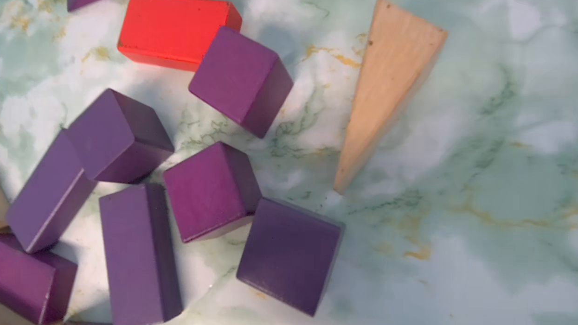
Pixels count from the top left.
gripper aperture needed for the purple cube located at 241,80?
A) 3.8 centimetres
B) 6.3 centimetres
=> A) 3.8 centimetres
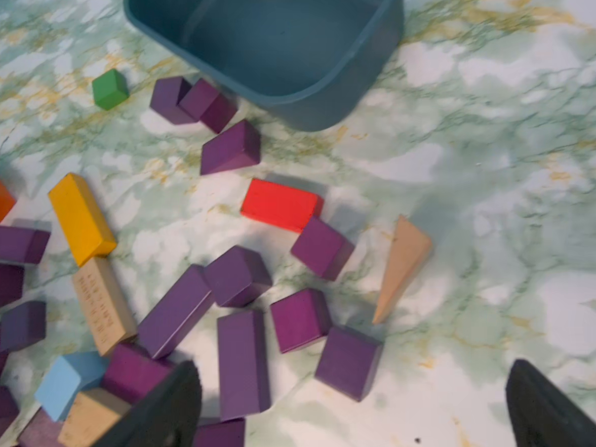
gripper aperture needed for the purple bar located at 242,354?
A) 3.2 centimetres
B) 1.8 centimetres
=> A) 3.2 centimetres
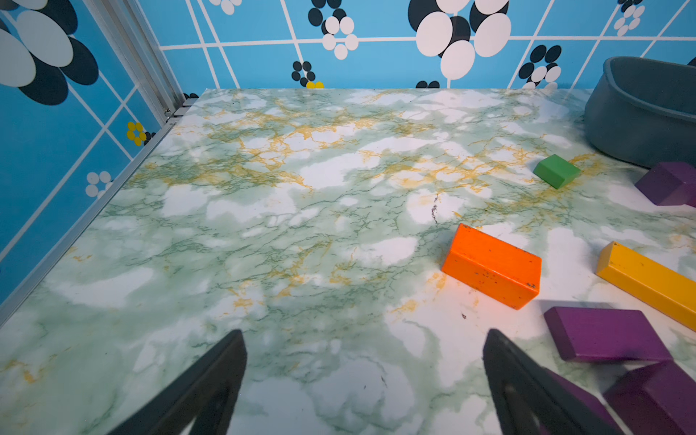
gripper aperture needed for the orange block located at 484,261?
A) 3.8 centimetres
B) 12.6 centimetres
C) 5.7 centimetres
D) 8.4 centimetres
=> A) 3.8 centimetres
